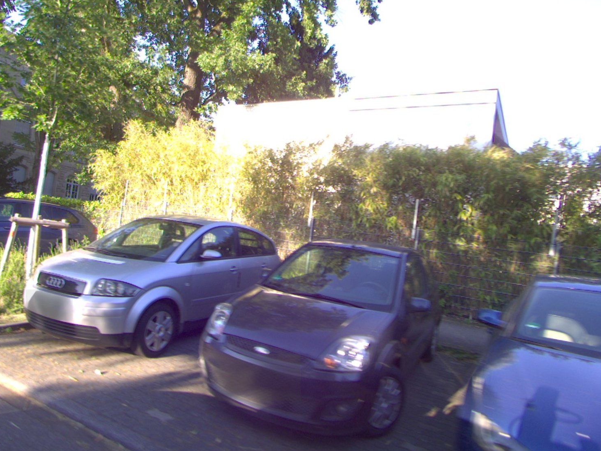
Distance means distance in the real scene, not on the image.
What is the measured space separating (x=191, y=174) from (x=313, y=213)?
13.4 feet

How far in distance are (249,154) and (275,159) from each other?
2.22 feet

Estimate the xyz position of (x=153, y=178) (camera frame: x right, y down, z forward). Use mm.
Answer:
(-4492, -1373, 12329)

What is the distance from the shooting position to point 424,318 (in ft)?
13.9

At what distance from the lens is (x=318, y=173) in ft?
32.3

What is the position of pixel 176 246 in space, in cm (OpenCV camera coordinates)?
(-154, 25, 497)

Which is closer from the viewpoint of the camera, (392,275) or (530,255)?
(392,275)

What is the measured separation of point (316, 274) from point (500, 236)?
15.0 ft

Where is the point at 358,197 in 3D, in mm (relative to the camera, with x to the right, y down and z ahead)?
(1371, -631, 9549)

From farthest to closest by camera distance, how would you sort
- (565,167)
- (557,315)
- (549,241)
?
1. (549,241)
2. (565,167)
3. (557,315)

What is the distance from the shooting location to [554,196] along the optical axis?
7.93 metres

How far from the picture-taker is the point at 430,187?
853 centimetres

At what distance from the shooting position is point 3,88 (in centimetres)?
602

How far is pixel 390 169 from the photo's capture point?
8919 millimetres

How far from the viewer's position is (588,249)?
25.2 ft

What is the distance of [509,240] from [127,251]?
22.3ft

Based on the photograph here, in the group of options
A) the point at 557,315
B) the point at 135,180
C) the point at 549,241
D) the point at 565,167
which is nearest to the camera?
the point at 557,315

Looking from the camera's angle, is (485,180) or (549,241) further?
(549,241)

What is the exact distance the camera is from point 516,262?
7827 millimetres

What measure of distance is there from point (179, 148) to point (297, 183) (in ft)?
12.2

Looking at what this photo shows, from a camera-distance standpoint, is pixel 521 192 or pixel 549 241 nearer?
pixel 521 192

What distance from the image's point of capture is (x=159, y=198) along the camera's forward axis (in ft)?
40.6

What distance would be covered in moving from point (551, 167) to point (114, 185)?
1202 centimetres
